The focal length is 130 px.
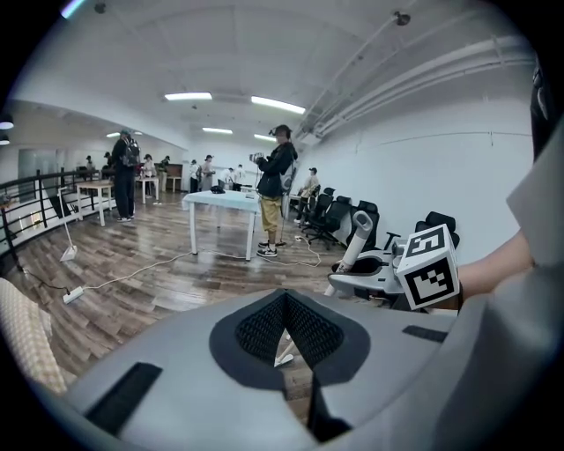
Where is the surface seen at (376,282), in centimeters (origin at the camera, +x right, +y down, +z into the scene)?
(13.3, 8.3, 15.9)

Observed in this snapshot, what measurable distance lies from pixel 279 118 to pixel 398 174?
4208 millimetres

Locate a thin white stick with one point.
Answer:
(285, 351)

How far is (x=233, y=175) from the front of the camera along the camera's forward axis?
487.0 centimetres

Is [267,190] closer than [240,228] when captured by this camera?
Yes

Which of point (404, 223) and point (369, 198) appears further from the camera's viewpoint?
point (369, 198)

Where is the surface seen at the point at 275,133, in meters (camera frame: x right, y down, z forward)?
(-0.109, -1.151, 1.497)

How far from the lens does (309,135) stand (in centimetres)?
381.2

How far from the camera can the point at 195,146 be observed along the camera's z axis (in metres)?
4.91

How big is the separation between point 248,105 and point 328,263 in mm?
4881

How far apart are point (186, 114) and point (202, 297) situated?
6.30m

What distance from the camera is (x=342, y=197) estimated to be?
2.78m

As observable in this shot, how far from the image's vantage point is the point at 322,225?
100.16 inches

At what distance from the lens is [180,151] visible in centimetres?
473.8

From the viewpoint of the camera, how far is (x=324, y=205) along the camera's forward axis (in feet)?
9.82

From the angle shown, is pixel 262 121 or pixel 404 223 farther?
pixel 262 121

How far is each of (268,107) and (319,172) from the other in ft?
8.78

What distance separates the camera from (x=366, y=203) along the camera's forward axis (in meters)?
1.85
